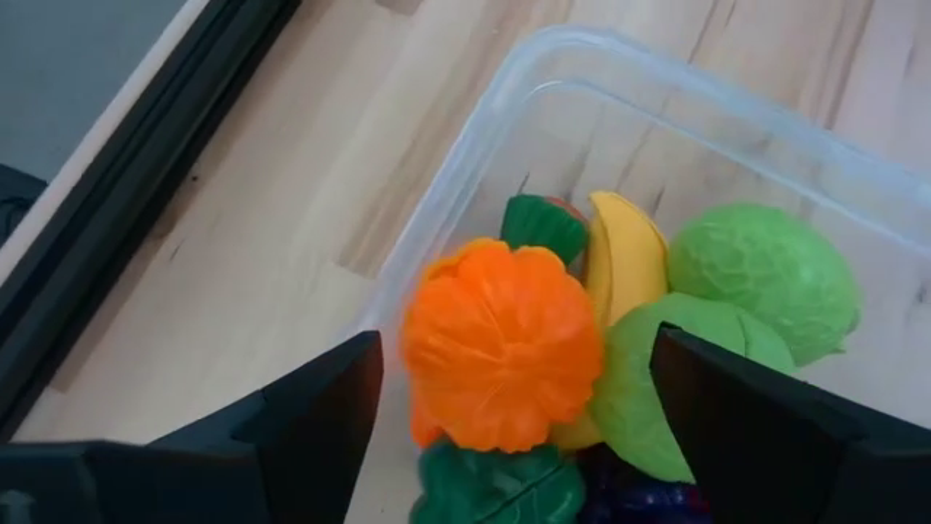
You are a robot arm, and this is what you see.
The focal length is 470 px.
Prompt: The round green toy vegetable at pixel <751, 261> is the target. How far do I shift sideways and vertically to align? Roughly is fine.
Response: About 7 cm right and 1 cm up.

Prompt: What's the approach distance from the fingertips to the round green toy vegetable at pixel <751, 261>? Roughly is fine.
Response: Looks like 3 cm.

